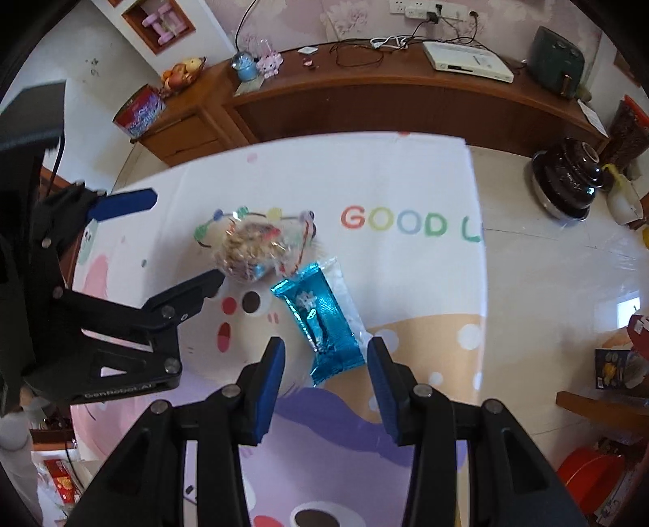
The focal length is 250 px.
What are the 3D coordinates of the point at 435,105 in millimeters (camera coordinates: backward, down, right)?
(-691, -648, 411)

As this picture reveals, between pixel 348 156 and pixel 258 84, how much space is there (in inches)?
36.62

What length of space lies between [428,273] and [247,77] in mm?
1122

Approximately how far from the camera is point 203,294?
0.12m

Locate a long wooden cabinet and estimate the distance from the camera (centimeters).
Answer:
(365, 93), 70.8 centimeters

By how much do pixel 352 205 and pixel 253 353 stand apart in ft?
0.46

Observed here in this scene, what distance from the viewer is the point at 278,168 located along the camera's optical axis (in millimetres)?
219

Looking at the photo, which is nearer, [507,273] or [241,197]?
[241,197]

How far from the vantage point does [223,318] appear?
19.6cm

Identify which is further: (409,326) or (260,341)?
(260,341)

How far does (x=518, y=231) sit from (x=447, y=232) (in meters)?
0.90

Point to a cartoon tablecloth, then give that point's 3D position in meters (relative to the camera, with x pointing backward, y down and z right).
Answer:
[406, 187], at (-0.184, -0.075, 0.066)

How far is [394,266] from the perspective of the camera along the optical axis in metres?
0.17

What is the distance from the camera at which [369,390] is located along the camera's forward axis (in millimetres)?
155

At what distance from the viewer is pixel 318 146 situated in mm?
214

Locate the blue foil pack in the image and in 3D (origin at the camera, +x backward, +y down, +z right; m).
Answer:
(323, 322), at (-0.153, 0.027, -0.001)

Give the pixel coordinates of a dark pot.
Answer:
(568,178)

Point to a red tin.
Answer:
(140,112)

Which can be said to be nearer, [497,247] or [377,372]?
[377,372]

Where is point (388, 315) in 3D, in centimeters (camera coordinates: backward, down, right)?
(-16.5, 2.5, 4.3)

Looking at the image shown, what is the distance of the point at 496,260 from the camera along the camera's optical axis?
2.457 ft

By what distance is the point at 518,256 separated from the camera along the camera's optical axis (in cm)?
72.8
